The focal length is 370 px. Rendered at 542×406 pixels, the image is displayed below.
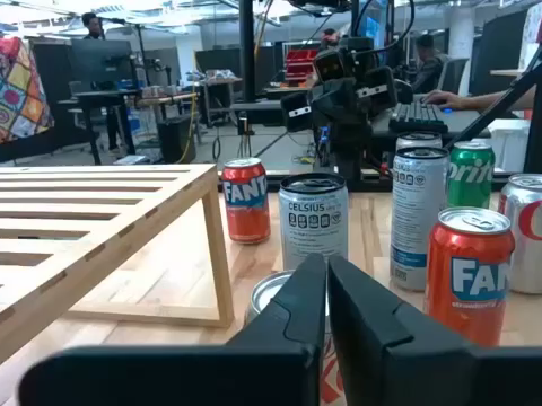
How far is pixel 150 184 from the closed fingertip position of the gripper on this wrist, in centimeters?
21.2

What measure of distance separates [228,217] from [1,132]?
216.91 inches

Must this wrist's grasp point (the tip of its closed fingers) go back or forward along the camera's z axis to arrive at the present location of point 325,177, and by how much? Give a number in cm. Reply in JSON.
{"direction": "forward", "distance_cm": 20.0}

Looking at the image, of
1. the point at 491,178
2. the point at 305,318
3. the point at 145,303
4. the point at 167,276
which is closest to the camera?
the point at 305,318

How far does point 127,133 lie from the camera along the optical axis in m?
4.613

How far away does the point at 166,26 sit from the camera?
4787 mm

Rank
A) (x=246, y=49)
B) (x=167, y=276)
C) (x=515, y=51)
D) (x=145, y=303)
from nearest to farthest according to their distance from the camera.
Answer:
(x=145, y=303) → (x=167, y=276) → (x=246, y=49) → (x=515, y=51)

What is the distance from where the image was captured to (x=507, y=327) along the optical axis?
33.4cm

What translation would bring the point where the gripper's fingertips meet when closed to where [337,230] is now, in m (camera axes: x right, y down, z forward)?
(0.036, 0.002, 0.180)

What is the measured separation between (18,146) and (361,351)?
235.59 inches

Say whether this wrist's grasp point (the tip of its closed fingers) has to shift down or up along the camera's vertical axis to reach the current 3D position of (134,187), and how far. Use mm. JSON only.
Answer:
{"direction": "up", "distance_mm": 32}

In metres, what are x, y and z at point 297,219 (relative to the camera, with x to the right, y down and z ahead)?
(0.021, 0.013, 0.284)

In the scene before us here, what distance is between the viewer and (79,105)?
424.4cm

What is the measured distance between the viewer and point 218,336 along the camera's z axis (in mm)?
366

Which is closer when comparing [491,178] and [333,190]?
[333,190]

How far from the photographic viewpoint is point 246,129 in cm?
128.8

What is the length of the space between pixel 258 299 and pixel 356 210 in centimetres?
47.3

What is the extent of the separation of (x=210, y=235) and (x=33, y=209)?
0.466ft

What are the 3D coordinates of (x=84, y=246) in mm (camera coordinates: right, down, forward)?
(-93, 22, 187)

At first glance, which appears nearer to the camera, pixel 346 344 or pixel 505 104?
pixel 346 344

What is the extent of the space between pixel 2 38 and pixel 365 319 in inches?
242.49

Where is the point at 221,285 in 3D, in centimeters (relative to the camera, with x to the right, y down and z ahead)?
(-4.7, 8.1, 36.1)

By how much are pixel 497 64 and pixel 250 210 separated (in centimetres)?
424.6

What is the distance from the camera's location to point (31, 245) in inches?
7.64

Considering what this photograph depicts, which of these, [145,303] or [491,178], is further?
[491,178]

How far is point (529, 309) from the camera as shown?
355mm

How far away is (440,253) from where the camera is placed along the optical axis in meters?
0.285
